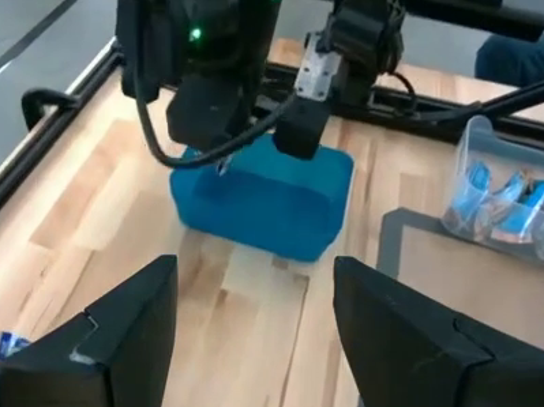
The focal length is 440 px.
lens-to-point at column 345, row 41 distance ... 23 in
range to the point at column 402, row 338 ... 3 in
less depth (the point at column 214, row 377 vs the point at column 469, row 334) ... The point at column 469, row 334
